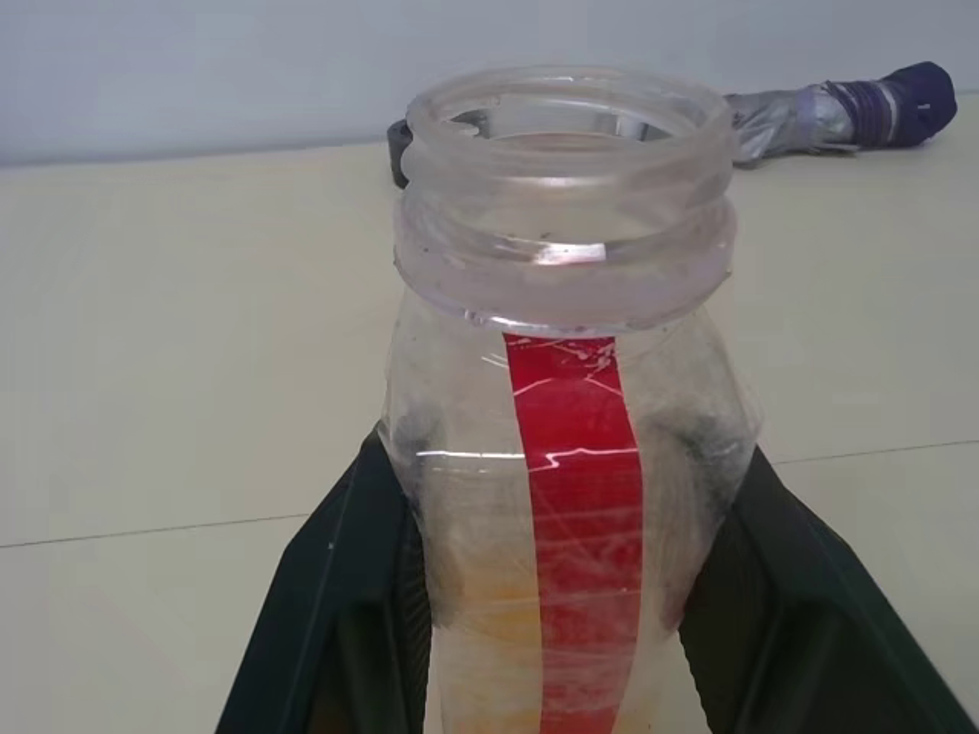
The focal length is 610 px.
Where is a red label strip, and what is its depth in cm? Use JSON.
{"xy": [574, 474], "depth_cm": 6.1}
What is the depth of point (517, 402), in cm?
6.7
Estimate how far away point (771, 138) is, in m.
0.430
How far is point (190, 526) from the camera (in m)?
0.220
